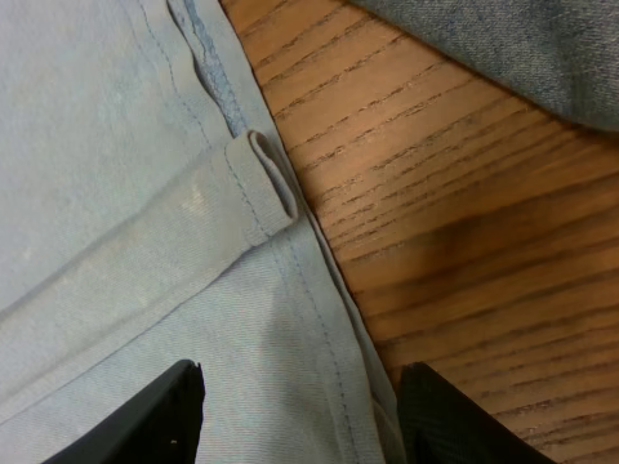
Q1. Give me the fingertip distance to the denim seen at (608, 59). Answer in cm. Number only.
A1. 10.2

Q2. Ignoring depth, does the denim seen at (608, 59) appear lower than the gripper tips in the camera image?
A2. no

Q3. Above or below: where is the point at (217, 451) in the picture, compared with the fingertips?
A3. below

